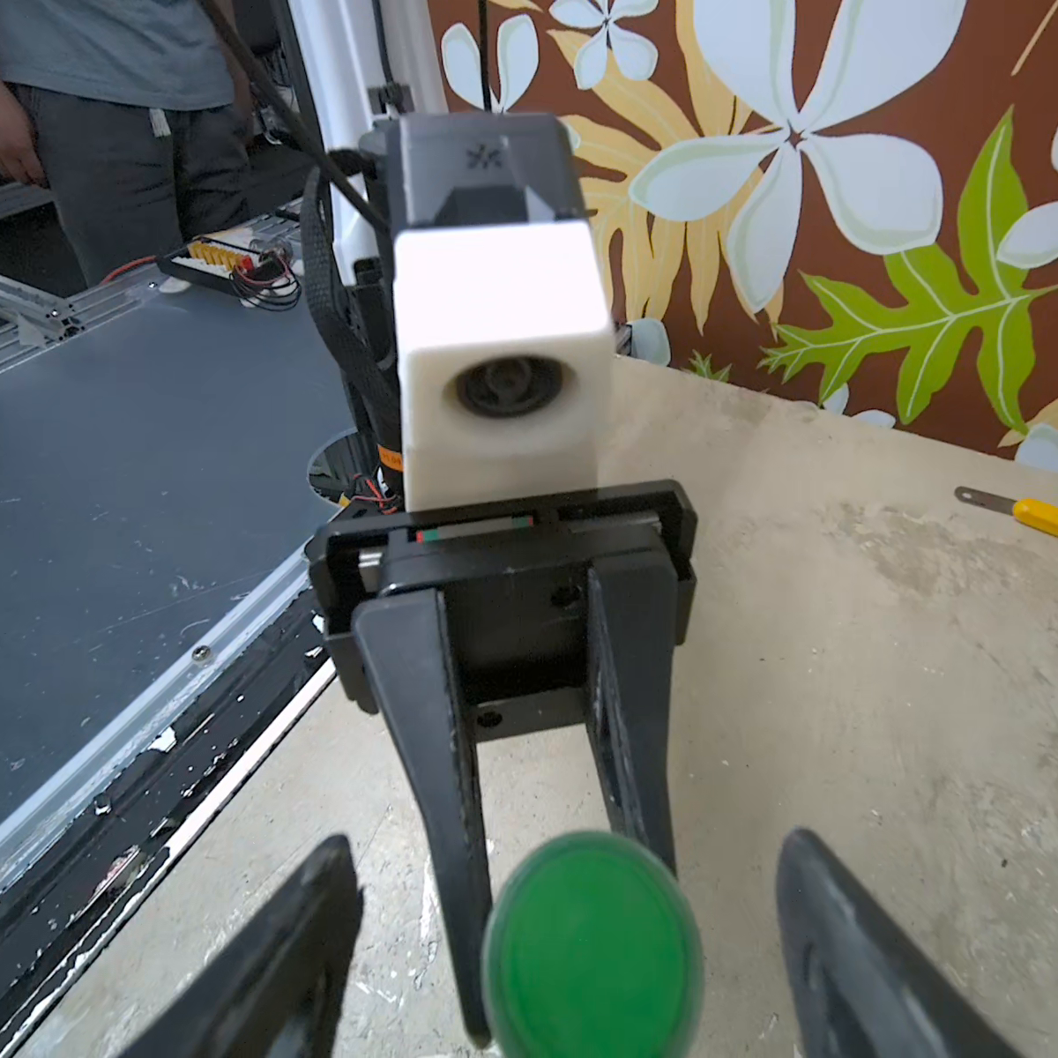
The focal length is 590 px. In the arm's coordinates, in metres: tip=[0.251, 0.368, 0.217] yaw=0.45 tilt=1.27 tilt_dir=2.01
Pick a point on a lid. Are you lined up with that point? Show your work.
Lid: at (592, 945)
Spot straight below the gripper: (568, 866)
Offset right in the image ≈ 0.003 m
Offset up in the image ≈ -0.009 m
Image right, in the arm's axes = (cos(yaw), sin(yaw)) = (cos(0.45), sin(0.45)) = (0.900, 0.435)
Image up, in the arm's axes = (-sin(yaw), cos(yaw)) = (-0.435, 0.900)
Move = offset right × image right + offset up × image up = 0.003 × (0.900, 0.435) + (-0.009) × (-0.435, 0.900) = (0.007, -0.007) m
Target = tip + move = (0.251, 0.368) + (0.007, -0.007) = (0.258, 0.361) m
Length of the move = √(0.007² + (-0.007)²) = 0.010 m
Lined up (within 0.02 m)? 0.010 < 0.02, so yes
